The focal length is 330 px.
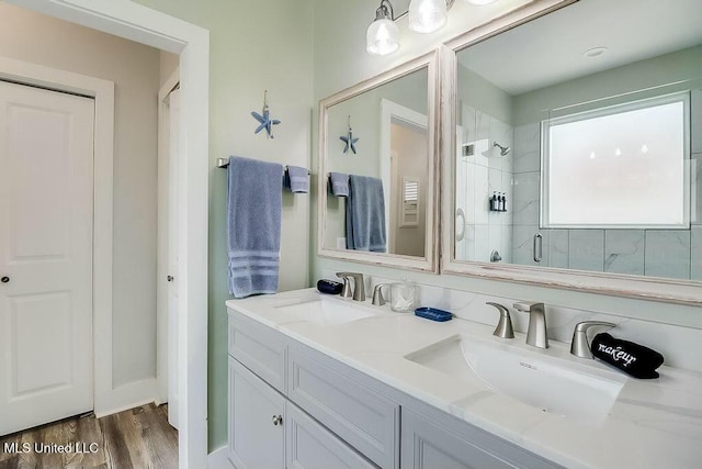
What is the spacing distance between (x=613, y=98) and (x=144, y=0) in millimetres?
1719

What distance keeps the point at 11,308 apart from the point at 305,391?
1.95m

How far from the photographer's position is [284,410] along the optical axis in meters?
1.13

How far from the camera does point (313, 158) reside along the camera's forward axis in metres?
1.91

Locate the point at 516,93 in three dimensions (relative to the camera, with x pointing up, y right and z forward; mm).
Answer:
(475, 559, 1118)

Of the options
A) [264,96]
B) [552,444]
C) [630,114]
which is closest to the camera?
[552,444]

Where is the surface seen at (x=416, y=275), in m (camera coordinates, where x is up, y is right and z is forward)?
(-0.17, 0.27, 1.37)

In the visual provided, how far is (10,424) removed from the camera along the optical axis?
6.10 ft

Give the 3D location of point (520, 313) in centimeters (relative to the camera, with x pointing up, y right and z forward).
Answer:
(-25, 55, 107)

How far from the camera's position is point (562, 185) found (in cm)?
102

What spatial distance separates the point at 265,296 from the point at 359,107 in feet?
3.42

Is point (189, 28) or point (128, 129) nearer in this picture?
point (189, 28)

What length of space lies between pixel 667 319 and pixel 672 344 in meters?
0.06

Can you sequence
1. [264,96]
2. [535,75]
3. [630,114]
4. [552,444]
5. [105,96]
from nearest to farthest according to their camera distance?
1. [552,444]
2. [630,114]
3. [535,75]
4. [264,96]
5. [105,96]

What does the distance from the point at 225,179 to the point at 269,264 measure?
46cm

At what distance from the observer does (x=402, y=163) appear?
143cm

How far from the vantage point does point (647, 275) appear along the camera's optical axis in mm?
845

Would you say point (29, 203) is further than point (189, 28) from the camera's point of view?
Yes

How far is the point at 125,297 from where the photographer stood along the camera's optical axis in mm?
2156

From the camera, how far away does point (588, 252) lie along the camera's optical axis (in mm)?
953

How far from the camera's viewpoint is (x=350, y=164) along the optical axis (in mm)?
1693

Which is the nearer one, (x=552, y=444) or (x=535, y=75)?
(x=552, y=444)

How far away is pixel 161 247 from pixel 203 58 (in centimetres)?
127
